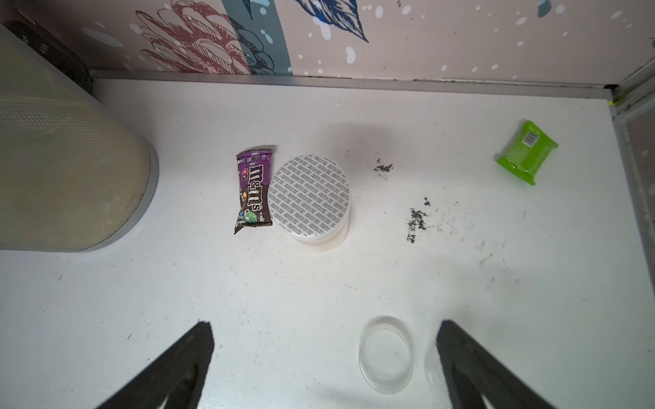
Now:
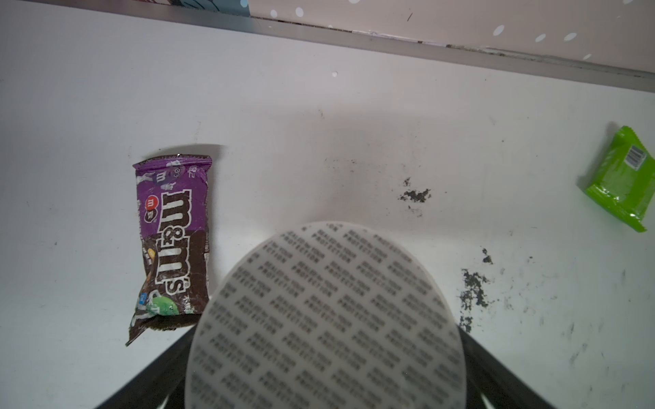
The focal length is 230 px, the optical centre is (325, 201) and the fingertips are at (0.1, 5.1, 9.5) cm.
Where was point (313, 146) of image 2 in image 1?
[325, 143]
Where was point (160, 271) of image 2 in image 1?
[249, 200]
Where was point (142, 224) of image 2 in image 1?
[240, 181]
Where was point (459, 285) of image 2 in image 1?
[408, 217]
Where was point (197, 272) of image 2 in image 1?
[265, 202]
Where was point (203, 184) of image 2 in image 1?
[268, 163]
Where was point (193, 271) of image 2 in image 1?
[263, 202]
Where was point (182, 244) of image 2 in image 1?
[259, 189]
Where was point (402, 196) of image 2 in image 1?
[375, 168]
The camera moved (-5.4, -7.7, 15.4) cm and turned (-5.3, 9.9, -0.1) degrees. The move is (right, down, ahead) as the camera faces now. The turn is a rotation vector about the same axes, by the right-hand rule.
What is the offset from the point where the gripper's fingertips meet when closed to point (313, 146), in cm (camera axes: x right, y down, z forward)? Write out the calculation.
In image 1: (325, 143)
Lens distortion: small
Without the rotation = (325, 143) rotated by (5.3, -9.9, 0.1) degrees = (284, 119)
Disparity in x = 284 - 313 = -29 px
Pixels from centre = 284 - 325 = -41 px
Depth = (focal length · move right - pixels from centre · move ahead) / disparity = (230 · (-5.4) - (-41) · 15.4) / (-29) = (-1242 - (-631.4)) / (-29) = -610.6 / (-29) = 21.1 cm
Right of the camera ≈ -1.2 cm
Down from the camera ≈ -4.8 cm
Offset = (right, down, depth) - fingertips = (-1.2, -4.8, 21.1) - (0.1, 5.1, 9.5) = (-1.3, -9.9, 11.6) cm
Between the fingers? no
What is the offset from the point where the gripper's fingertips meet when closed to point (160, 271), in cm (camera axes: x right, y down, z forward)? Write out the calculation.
In image 1: (249, 200)
Lens distortion: small
Without the rotation = (249, 200) rotated by (5.3, -9.9, 0.1) degrees = (201, 178)
Disparity in y = 178 - 271 = -93 px
Pixels from centre = 178 - 201 = -23 px
Depth = (focal length · move down - pixels from centre · move ahead) / disparity = (230 · (-7.7) - (-23) · 15.4) / (-93) = (-1771 - (-354.2)) / (-93) = -1416.8 / (-93) = 15.2 cm
Right of the camera ≈ -10.9 cm
Down from the camera ≈ 4.3 cm
Offset = (right, down, depth) - fingertips = (-10.9, 4.3, 15.2) - (0.1, 5.1, 9.5) = (-11.0, -0.8, 5.7) cm
Between the fingers? no
